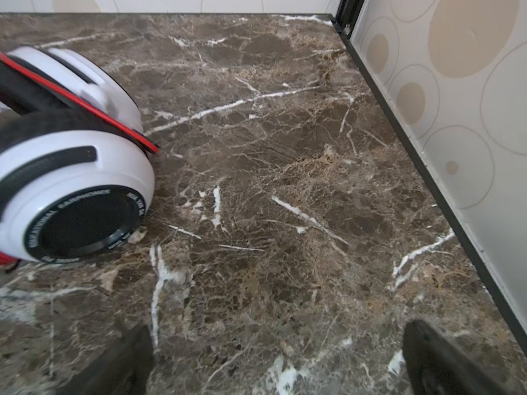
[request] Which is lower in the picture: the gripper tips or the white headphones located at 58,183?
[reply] the gripper tips
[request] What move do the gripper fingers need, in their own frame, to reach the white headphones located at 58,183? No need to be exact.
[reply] 5 inches left, then 1 inch up, then 3 inches forward
